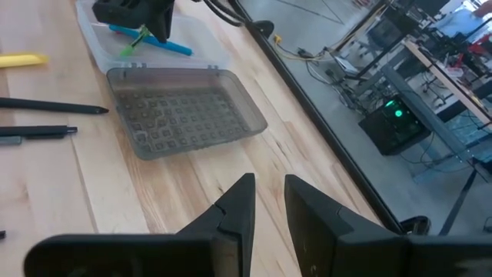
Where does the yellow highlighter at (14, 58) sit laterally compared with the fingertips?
It's 27.4 cm left.
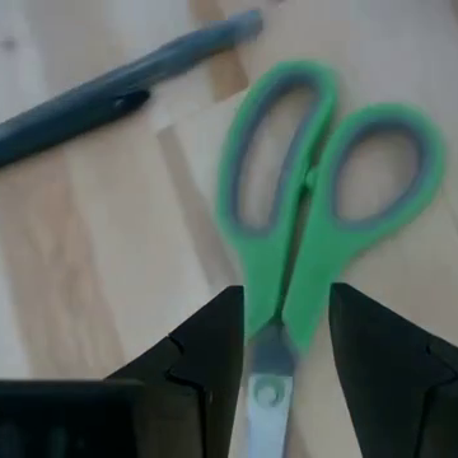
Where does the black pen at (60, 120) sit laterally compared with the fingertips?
It's 9.2 cm left.
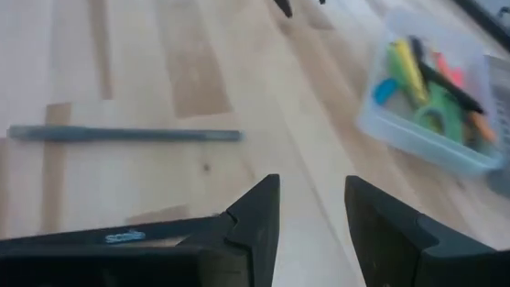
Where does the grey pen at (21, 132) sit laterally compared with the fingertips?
It's 18.9 cm left.
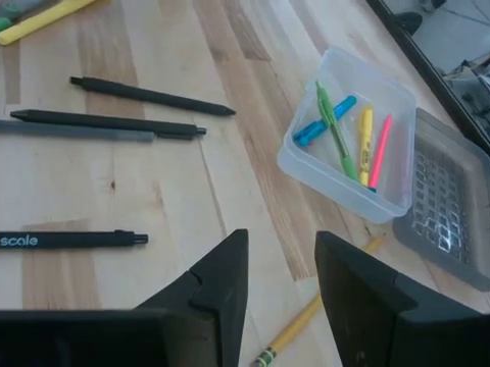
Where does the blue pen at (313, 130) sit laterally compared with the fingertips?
It's 5.3 cm right.
